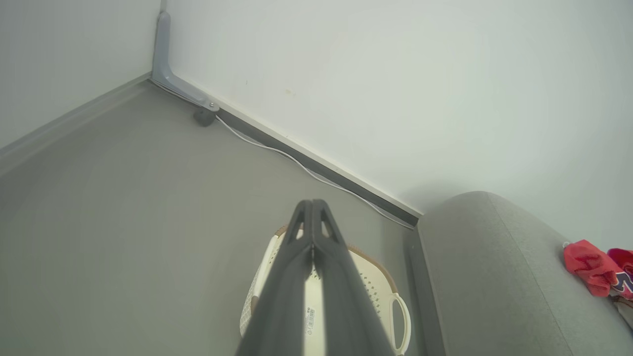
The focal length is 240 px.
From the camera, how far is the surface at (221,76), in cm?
72.0 cm, roughly.
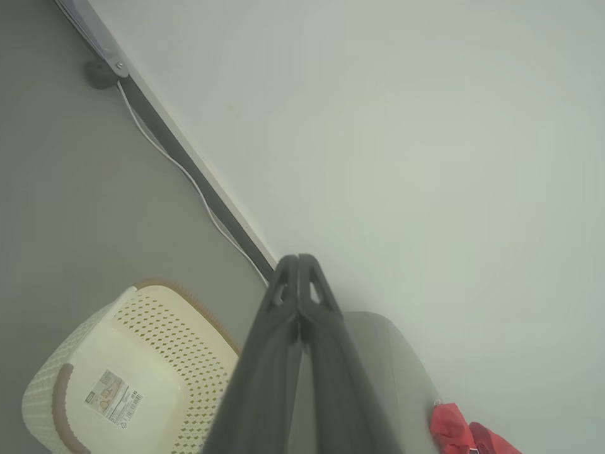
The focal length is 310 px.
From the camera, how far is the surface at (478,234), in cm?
75.5 cm, roughly.
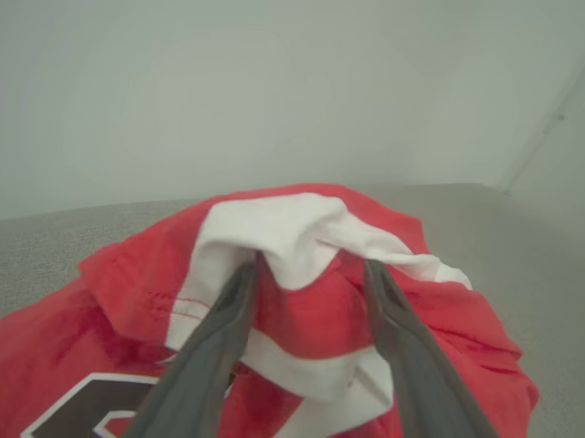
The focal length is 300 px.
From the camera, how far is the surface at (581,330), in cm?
24.0 cm, roughly.
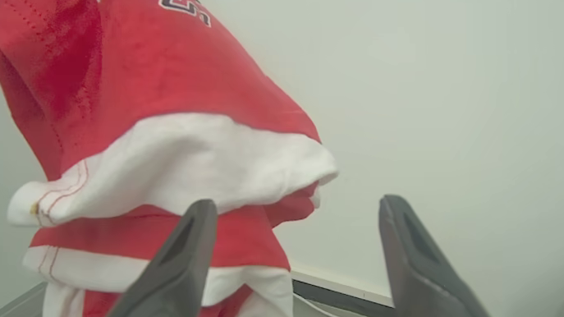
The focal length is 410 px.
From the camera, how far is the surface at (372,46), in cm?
64.6 cm, roughly.
